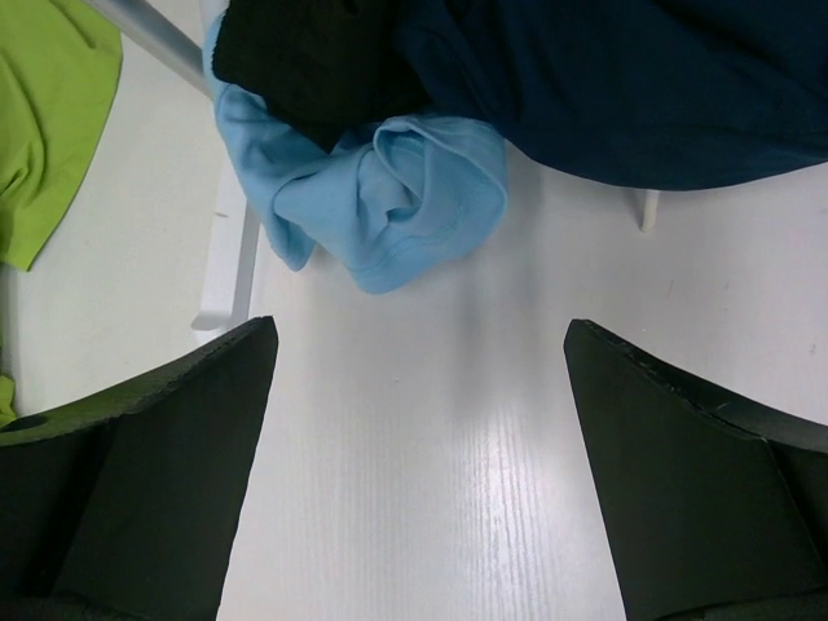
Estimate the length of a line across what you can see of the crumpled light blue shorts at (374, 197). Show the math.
True span ≈ 14.4 cm
Opposite edges: (237, 175), (500, 219)
Span in pixels = √((500 − 237)² + (219 − 175)²) = 267 px
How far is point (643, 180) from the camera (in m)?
0.250
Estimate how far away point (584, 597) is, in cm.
28.8
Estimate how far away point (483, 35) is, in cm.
22.0
